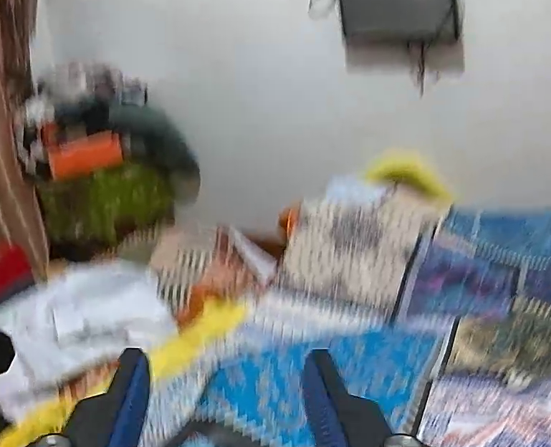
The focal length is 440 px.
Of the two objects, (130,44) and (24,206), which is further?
(130,44)

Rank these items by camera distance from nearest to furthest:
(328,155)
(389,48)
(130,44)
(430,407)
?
(430,407) < (389,48) < (328,155) < (130,44)

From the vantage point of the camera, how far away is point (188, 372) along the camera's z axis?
47.8 centimetres

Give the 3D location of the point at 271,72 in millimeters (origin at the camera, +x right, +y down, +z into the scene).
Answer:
(-7, -578, 1633)

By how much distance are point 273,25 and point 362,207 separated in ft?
3.413

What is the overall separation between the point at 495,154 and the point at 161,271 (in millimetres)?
1171

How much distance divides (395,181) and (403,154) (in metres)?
0.103

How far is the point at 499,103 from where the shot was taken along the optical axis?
1334 mm

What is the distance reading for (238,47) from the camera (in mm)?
1642

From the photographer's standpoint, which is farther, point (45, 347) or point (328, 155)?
point (328, 155)

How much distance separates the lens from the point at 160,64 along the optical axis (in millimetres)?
1802

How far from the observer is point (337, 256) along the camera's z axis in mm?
753

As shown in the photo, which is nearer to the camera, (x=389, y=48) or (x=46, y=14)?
(x=389, y=48)

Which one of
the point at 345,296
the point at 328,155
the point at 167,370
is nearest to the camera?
the point at 167,370

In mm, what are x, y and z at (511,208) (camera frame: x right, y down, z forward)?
(860, -68, 1443)

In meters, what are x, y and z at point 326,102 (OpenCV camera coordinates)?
(0.194, -0.449, 1.595)

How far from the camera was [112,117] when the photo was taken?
1.601 meters

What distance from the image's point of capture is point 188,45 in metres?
1.718

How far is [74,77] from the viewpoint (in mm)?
1648

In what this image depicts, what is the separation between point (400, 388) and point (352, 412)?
0.379m

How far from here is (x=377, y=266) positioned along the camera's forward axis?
0.729 m

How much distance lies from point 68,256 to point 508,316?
1.742 m

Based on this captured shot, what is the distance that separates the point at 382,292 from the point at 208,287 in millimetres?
535
